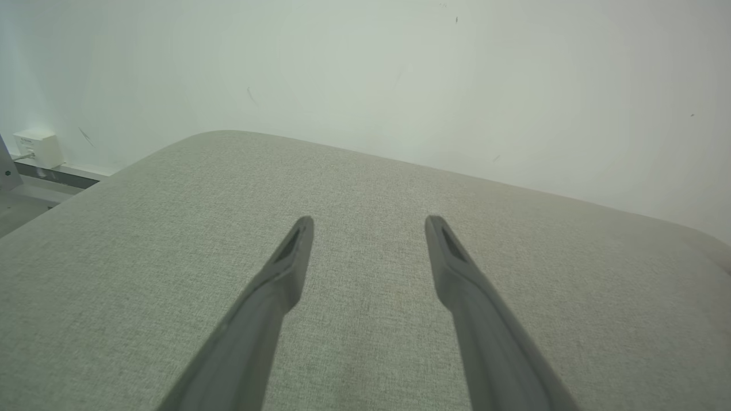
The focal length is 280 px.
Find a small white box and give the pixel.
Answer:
[37,148]

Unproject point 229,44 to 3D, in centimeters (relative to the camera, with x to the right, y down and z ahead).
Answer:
(-28.6, -33.9, 58.9)

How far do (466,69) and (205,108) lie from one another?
590 mm

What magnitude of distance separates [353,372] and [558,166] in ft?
2.290

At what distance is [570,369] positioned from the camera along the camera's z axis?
20.1 cm

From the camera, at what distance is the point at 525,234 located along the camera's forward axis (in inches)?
13.09

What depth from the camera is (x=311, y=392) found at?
166 mm

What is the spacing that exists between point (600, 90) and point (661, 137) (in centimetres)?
20.0

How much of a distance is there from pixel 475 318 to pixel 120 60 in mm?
875

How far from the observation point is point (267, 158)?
39.8 cm

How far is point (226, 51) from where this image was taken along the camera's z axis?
0.595 metres

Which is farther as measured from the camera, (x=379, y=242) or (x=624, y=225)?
(x=624, y=225)

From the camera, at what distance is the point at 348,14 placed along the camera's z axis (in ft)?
1.803

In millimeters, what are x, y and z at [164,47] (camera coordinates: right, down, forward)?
(-436, -343, 599)

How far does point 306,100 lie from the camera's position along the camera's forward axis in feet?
2.077

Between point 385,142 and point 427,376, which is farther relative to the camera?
point 385,142

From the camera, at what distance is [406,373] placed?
183mm

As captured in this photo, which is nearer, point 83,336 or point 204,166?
point 83,336
